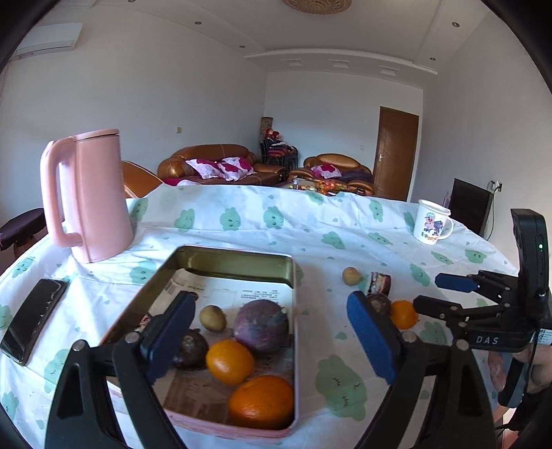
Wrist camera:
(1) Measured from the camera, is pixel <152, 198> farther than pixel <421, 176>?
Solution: no
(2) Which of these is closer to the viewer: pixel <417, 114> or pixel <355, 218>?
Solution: pixel <355, 218>
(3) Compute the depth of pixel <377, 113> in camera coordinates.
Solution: 342 cm
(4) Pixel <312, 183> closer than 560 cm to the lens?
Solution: yes
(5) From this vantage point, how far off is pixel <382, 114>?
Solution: 339 cm
